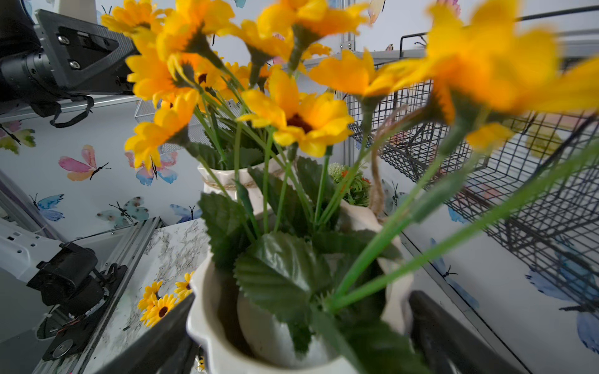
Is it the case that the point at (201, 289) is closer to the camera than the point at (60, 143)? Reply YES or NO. YES
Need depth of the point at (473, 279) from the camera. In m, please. 0.394 m
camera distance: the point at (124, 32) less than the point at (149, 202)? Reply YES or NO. YES
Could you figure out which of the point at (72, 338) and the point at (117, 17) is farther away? the point at (72, 338)
